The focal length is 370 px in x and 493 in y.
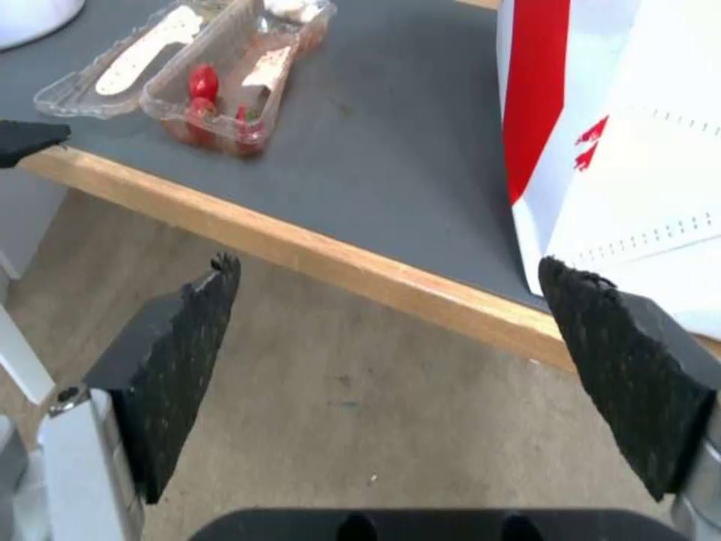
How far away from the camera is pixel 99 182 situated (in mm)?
287

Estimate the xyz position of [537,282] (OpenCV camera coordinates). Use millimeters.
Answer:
(114, 5, 236)

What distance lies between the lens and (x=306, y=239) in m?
0.257

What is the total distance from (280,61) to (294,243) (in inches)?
6.64

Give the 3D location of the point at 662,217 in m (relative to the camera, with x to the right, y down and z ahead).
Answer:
(0.155, -0.021, 0.187)

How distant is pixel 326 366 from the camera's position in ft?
3.586

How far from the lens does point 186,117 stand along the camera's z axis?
270 millimetres

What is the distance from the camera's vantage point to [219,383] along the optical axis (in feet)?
3.397

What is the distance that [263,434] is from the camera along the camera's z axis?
96.9 centimetres

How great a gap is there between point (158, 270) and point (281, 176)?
1.136 meters

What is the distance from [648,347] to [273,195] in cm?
24.1

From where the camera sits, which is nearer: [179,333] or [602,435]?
[179,333]

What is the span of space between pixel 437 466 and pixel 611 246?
2.801 ft

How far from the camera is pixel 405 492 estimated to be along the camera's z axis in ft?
3.018

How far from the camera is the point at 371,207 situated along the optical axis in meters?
0.278

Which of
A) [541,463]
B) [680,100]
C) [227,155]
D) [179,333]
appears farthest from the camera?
[541,463]

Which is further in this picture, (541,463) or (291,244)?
(541,463)

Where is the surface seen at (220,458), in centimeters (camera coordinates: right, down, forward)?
(-35.4, 35.3, 92.5)

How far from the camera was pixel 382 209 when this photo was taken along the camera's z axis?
0.276m

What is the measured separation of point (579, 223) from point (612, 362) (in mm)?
135

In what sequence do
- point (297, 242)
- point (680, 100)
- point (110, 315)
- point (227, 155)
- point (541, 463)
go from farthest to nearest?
point (110, 315) → point (541, 463) → point (227, 155) → point (297, 242) → point (680, 100)

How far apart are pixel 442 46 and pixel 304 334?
2.748 feet

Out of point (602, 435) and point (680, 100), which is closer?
point (680, 100)
